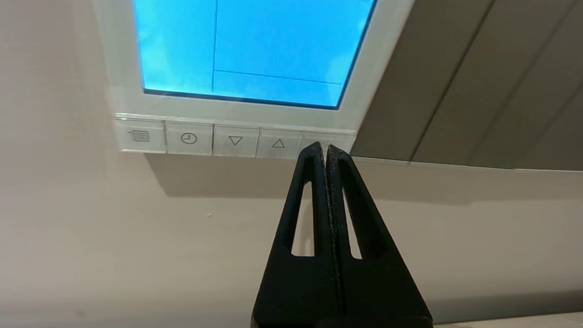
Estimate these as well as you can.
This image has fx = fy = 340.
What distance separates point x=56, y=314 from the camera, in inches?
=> 9.1
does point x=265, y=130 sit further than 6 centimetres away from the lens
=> Yep.
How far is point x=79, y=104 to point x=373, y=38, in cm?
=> 10.9
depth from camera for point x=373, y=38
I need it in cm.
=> 10.5
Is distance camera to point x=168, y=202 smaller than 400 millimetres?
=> Yep.
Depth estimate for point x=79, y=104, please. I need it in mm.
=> 127
